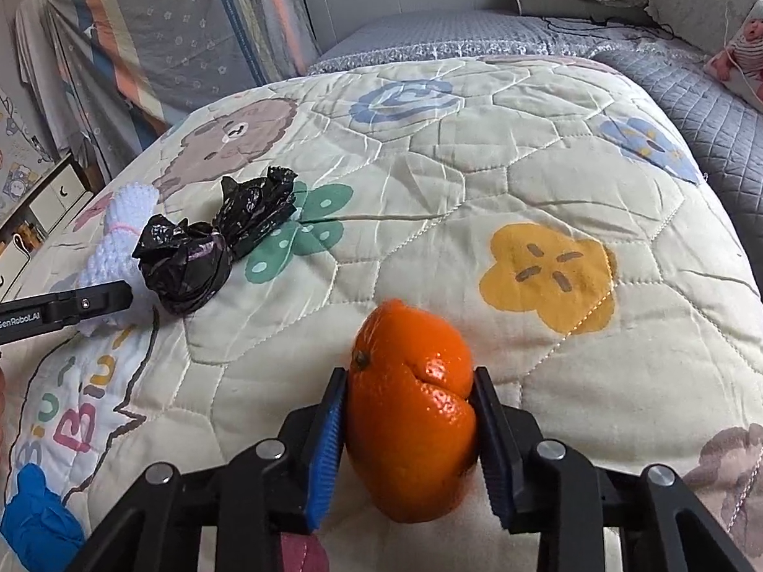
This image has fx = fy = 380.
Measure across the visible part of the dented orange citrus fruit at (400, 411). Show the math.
Actual size ≈ 3.5 cm
Edge pixels: (346, 411), (474, 411)
Size in pixels = 474 - 346 = 128 px
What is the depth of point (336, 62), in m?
1.096
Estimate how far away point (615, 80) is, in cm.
31.1
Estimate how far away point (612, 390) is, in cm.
11.4
